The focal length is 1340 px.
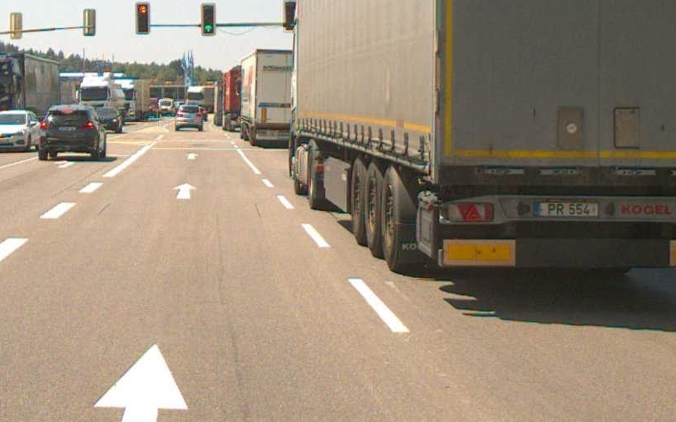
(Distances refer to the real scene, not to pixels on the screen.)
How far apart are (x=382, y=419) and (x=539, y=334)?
3.16 m

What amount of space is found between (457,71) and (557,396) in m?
3.24

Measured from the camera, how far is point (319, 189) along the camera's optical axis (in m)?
21.0

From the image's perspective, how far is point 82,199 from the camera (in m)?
22.3

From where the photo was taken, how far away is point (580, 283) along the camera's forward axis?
501 inches

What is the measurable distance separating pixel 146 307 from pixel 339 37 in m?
8.15

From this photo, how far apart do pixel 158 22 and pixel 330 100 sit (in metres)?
41.5

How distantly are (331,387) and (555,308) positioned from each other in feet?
12.3

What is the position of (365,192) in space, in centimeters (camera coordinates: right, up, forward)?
(31, 21, 1606)

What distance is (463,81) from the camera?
10.2 meters

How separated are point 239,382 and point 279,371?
454 millimetres

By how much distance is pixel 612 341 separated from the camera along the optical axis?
379 inches

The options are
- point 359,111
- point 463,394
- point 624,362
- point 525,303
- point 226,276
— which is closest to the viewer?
point 463,394

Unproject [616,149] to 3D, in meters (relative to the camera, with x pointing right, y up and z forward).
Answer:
(2.10, 0.45, 10.50)

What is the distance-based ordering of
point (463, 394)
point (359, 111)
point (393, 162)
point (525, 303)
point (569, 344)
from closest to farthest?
point (463, 394) → point (569, 344) → point (525, 303) → point (393, 162) → point (359, 111)

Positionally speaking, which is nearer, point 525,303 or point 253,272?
point 525,303

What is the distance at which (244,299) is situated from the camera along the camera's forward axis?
11332mm

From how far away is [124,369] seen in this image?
809 cm

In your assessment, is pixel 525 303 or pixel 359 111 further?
pixel 359 111

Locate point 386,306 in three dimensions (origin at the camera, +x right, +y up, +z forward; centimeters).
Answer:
(38, -73, 1098)

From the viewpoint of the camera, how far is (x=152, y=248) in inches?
590

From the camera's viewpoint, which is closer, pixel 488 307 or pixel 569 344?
pixel 569 344

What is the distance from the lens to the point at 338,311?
10781mm
